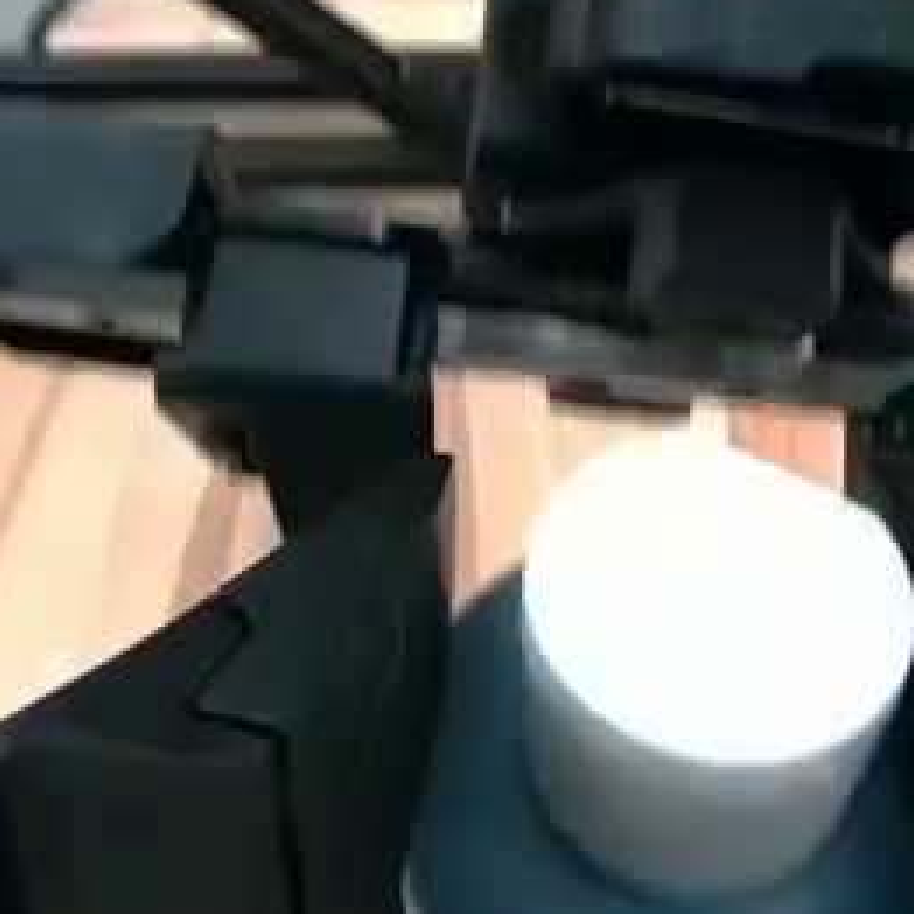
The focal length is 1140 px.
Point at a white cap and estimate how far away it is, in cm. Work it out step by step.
Pixel: (716, 607)
Endpoints: (607, 868), (776, 469)
Size in pixels = sqrt((776 - 607)^2 + (868 - 469)^2) = 433 px
Real size ≈ 3.1 cm
Depth = focal length * real size / size in pixels = 1140 * 3.1 / 433 = 8.2 cm
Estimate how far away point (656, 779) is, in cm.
7.1
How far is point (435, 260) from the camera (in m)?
0.136
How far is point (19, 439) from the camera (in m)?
0.427
